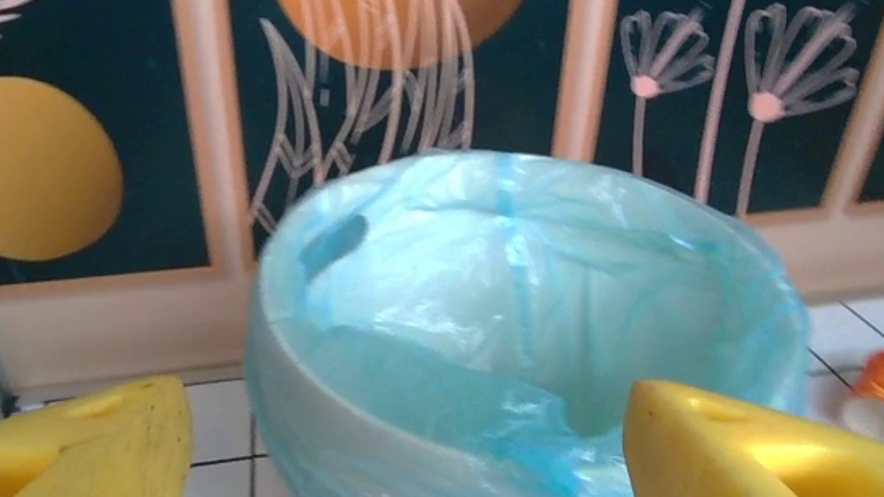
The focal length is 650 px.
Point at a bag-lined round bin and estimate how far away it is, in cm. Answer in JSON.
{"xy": [460, 314], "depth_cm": 45.4}
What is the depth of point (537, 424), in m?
0.228
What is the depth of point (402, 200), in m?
0.434
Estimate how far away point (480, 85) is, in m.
0.607
